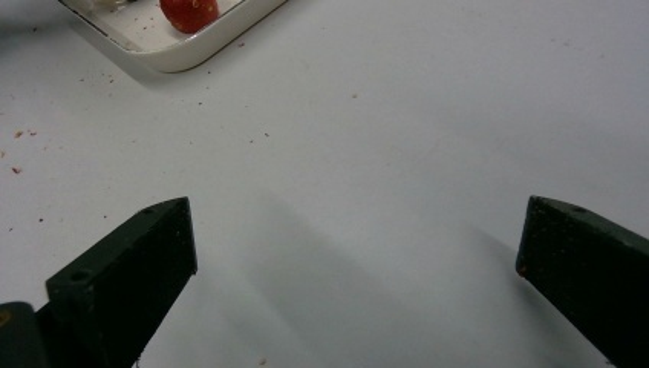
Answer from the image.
### The tray at column 176, row 52 and pixel column 395, row 344: which one is nearer to the camera?
pixel column 395, row 344

### From the camera, how far is pixel column 337, row 220? (Unit: centimeters)
~12.0 cm

### Q: distance between pixel column 469, row 183 and pixel column 300, row 312? (Unit: centimeters)
~7.3 cm

### which one closer to camera, pixel column 521, row 267 or pixel column 432, row 167?
pixel column 521, row 267

### Depth reading at pixel column 179, row 229? (Unit: centimeters)
~8.3 cm

